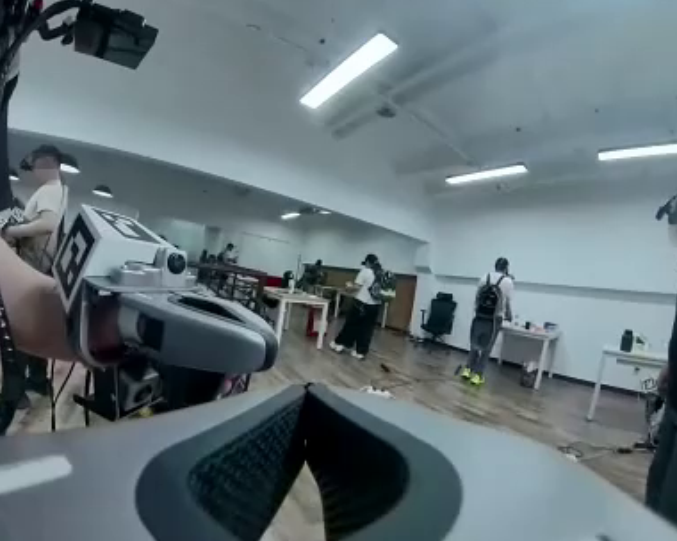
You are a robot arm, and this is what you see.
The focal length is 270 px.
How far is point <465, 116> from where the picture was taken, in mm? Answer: 3343 mm
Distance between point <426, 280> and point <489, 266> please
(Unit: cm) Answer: 161.5 cm
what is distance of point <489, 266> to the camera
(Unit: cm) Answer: 555.0 cm
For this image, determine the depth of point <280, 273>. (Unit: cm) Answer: 582.6 cm
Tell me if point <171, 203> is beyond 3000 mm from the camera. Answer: yes
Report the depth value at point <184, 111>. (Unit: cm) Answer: 284.1 cm
